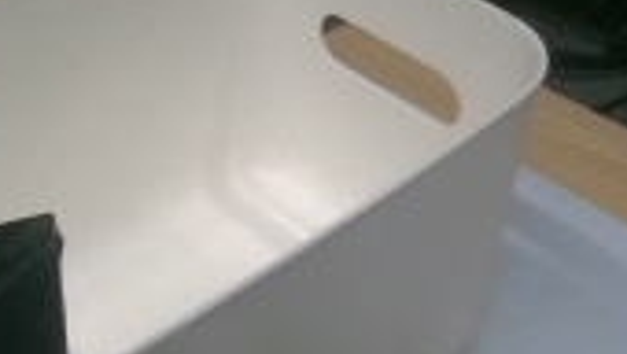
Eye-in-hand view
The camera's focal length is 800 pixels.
What is the depth value of pixel (127, 322), in centimetres? Tell me briefly.
Estimated at 37.0 centimeters.
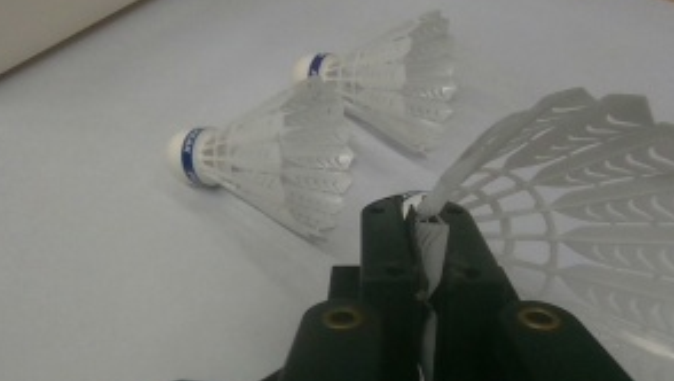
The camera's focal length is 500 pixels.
What is the depth value of pixel (388, 212), in centimetres? Tell me briefly.
Estimated at 10.8 centimeters.
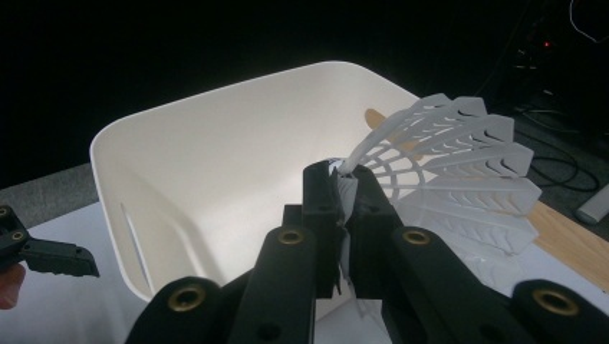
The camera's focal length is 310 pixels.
What is the depth value of pixel (56, 188), in centimetres? Tell me briefly.
Estimated at 121.0 centimeters.
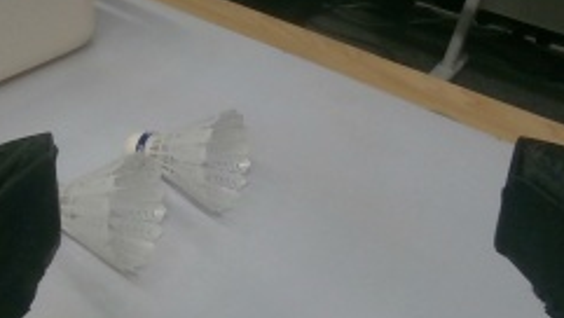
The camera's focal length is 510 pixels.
What is the depth value of pixel (333, 305), in centimetres? Tell me briefly.
Estimated at 28.3 centimeters.
